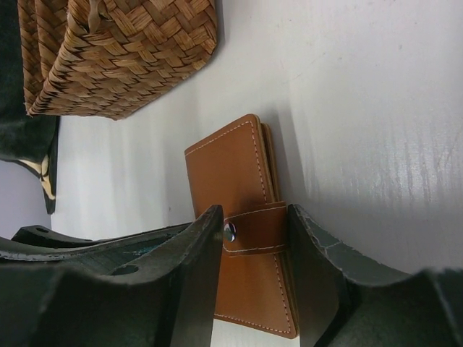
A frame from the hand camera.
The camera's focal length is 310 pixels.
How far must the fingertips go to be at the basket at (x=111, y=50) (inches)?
4.4 inches.
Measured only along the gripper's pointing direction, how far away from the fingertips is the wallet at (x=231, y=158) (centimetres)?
2.9 centimetres.
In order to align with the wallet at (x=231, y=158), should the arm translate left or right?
Left.
